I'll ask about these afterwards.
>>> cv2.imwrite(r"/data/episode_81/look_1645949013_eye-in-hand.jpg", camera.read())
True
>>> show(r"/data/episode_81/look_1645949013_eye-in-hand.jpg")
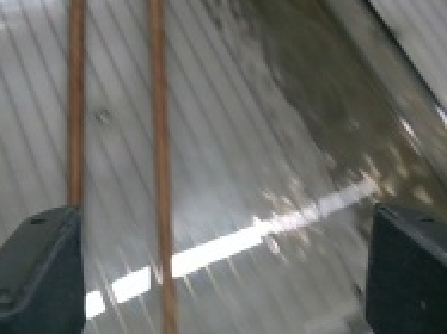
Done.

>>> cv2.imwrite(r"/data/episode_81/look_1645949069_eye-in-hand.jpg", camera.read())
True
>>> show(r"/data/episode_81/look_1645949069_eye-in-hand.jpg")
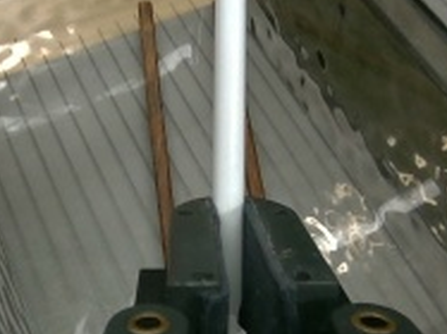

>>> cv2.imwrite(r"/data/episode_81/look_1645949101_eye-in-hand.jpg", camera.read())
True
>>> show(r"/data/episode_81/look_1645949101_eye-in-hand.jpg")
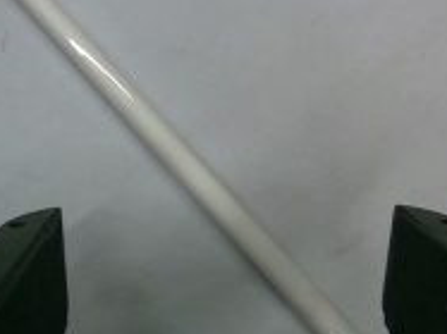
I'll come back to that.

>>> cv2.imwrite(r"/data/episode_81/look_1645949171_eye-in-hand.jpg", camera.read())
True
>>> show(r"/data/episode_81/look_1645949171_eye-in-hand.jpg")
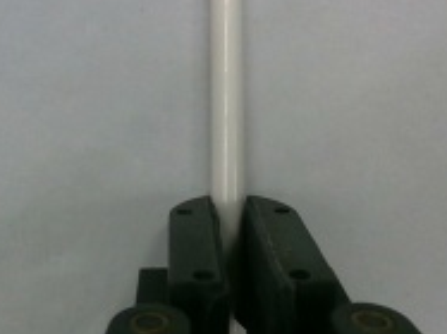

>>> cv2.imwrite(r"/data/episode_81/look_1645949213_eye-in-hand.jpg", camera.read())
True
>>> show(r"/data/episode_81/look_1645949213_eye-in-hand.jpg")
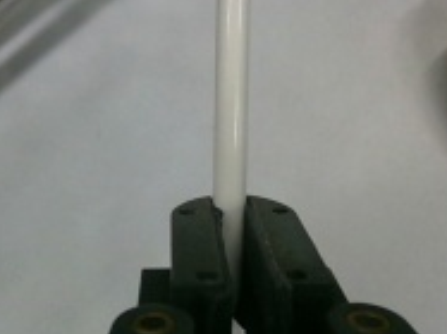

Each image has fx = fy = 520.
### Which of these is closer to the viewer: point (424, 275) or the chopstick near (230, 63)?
chopstick near (230, 63)

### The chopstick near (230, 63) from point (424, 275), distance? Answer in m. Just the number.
0.132

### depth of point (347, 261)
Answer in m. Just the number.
0.180

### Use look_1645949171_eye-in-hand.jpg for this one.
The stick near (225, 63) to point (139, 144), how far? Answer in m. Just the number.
0.023

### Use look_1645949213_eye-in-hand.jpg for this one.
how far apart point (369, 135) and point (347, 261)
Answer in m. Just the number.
0.046

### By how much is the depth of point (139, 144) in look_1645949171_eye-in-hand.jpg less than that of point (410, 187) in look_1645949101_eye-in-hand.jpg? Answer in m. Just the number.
0.020

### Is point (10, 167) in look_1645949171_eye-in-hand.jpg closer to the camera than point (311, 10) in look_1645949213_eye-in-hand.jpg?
Yes.

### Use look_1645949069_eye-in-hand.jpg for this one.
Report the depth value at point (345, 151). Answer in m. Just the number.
0.237

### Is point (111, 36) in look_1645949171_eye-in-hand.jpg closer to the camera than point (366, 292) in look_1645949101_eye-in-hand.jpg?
Yes.

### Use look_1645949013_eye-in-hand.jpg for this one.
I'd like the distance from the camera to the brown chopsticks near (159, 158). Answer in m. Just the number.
0.234

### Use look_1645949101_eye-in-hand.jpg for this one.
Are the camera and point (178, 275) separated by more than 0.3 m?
No.

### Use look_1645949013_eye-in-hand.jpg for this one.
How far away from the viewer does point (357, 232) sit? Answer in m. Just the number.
0.238

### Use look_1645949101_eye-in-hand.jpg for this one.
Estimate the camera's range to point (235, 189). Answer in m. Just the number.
0.118

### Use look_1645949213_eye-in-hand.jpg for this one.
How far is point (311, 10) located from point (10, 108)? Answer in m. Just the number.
0.111

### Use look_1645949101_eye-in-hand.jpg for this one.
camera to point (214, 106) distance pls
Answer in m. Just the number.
0.118

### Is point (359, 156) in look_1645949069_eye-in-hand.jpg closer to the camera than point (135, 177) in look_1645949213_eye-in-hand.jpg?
No.

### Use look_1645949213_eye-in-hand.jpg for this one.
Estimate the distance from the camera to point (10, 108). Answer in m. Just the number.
0.169

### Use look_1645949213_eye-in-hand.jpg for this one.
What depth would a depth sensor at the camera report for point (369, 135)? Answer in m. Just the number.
0.189

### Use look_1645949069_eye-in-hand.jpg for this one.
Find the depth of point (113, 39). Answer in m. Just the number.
0.260

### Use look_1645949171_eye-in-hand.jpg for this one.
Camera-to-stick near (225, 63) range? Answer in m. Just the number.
0.105

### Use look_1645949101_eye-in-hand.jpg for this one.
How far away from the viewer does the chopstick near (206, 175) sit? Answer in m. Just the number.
0.117

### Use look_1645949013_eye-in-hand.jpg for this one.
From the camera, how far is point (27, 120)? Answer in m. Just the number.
0.228

